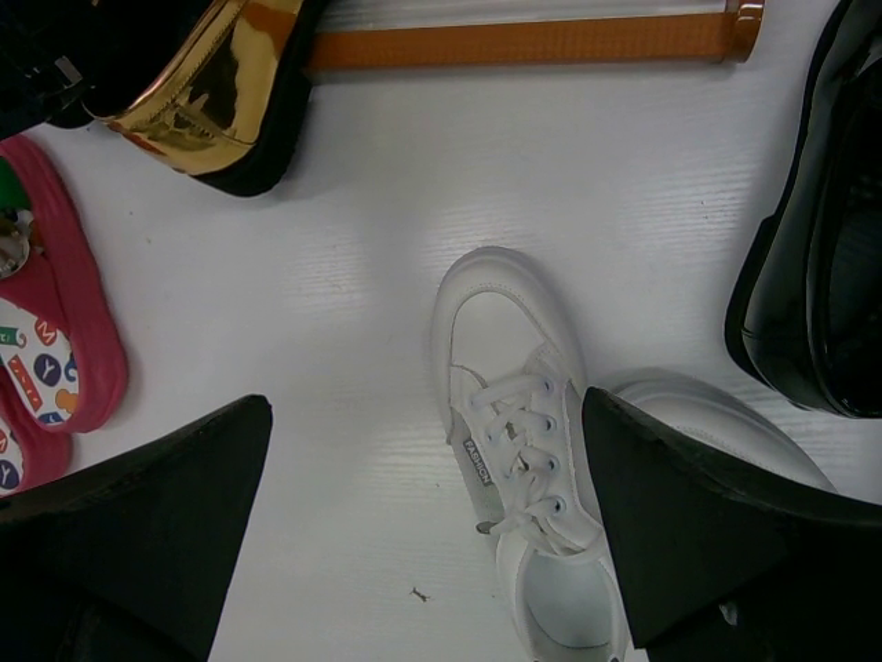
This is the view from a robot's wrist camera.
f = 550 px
[request] Turned a quarter turn clockwise, would the loafer seen at 804,317 sit above the white sneaker seen at 506,357 in the picture?
[reply] no
[request] After spinning the image half a turn, is the loafer seen at 804,317 on the right-hand side?
[reply] no
